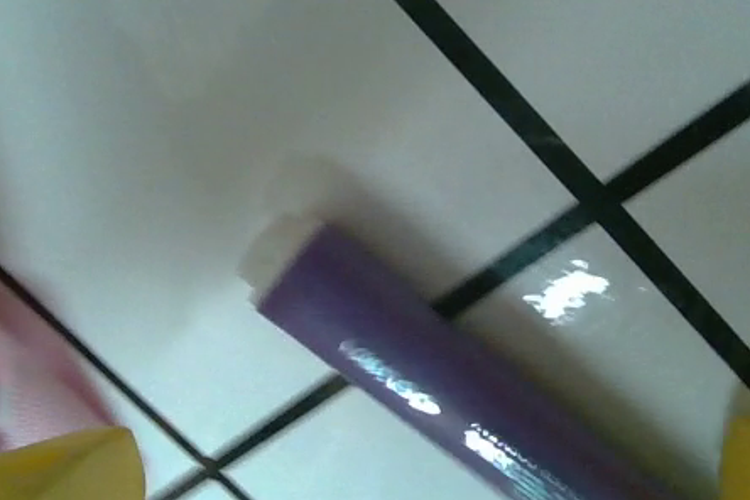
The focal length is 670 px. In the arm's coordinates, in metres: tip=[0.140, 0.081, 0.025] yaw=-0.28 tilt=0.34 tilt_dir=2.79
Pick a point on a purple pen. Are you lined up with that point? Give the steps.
Purple pen: pixel (497, 416)
Where the gripper would land: (441, 425)
Offset right in the picture ≈ 0.008 m
Offset up in the picture ≈ 0.001 m
Picture right, in the arm's axes = (cos(yaw), sin(yaw)) = (cos(-0.28), sin(-0.28)) = (0.961, -0.276)
Picture up, in the arm's axes = (-sin(yaw), cos(yaw)) = (0.276, 0.961)
Move = offset right × picture right + offset up × picture up = 0.008 × (0.961, -0.276) + 0.001 × (0.276, 0.961) = (0.008, -0.001) m
Target = tip + move = (0.140, 0.081) + (0.008, -0.001) = (0.148, 0.080) m
Distance to move = √(0.008² + (-0.001)²) = 0.008 m
Lined up (within 0.02 m)? 0.008 < 0.02, so yes
